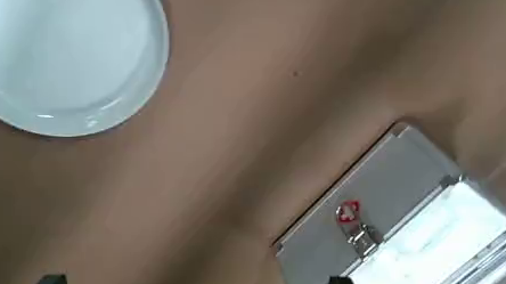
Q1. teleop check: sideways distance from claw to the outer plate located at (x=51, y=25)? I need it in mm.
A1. 146 millimeters left

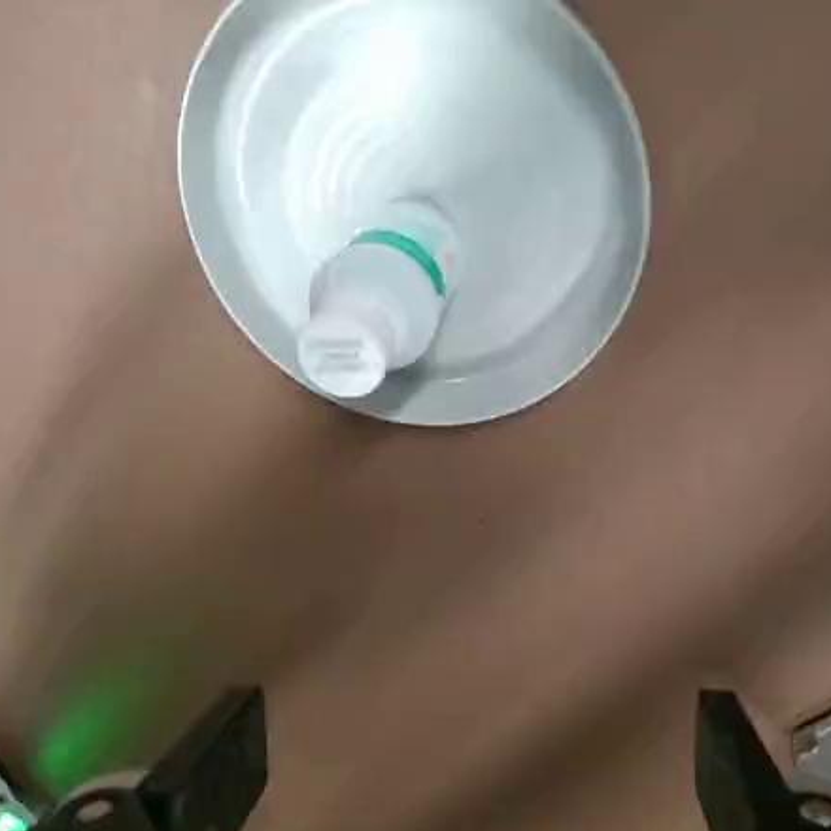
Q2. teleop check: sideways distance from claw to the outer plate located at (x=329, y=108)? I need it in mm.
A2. 69 millimeters left

